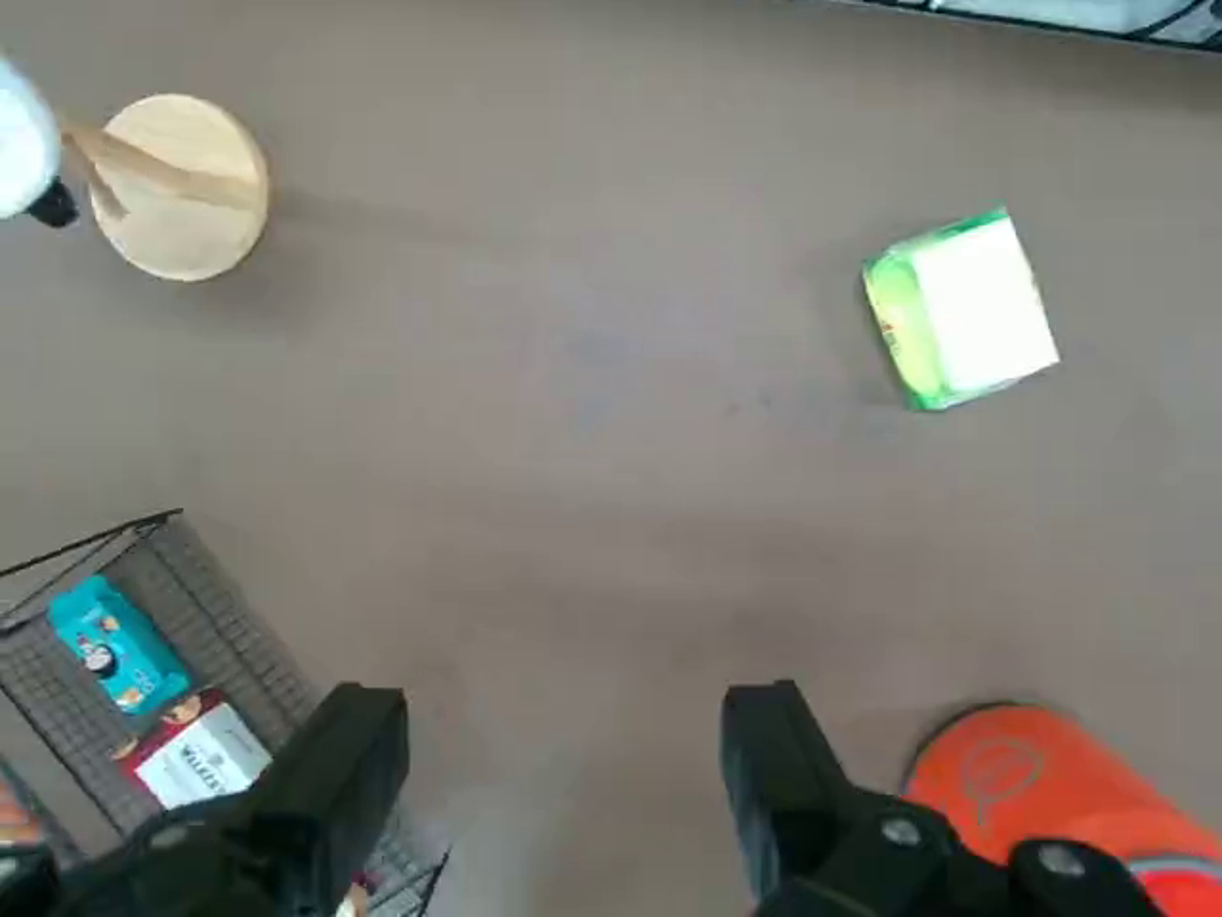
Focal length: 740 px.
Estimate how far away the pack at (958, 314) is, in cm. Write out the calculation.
Actual size ~ 12.8 cm
Opposite edges: (929, 232), (988, 394)
Size in the image = sqrt((988 - 929)**2 + (394 - 232)**2) = 172 px
Distance from the camera = focal length * actual size / size in the image = 740 * 12.8 / 172 = 55.1 cm
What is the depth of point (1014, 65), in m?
0.586
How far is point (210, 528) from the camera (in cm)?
65.0
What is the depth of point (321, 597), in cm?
65.3
